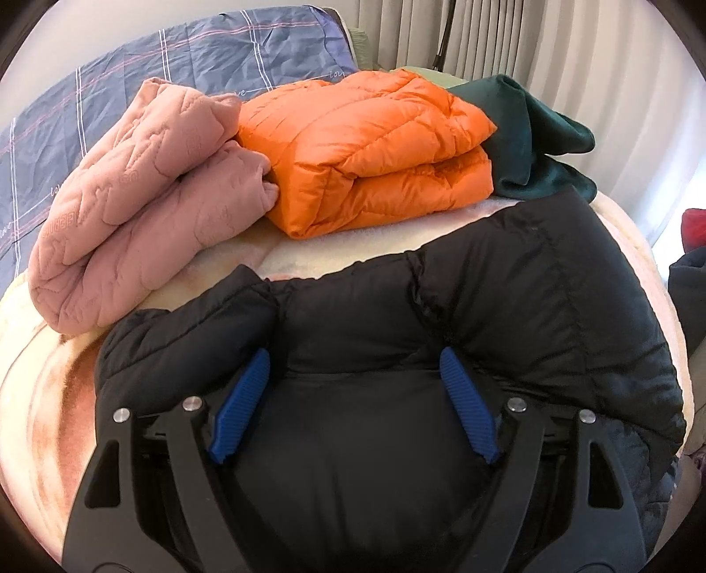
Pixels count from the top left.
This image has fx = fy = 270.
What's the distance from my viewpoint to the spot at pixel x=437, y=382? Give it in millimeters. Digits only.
102
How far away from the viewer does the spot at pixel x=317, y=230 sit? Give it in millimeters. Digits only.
188
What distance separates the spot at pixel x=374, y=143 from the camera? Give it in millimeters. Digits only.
172
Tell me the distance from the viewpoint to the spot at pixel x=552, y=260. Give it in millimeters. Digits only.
80
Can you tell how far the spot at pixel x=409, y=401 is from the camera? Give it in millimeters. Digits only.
94
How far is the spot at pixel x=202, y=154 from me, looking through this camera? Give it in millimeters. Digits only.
152
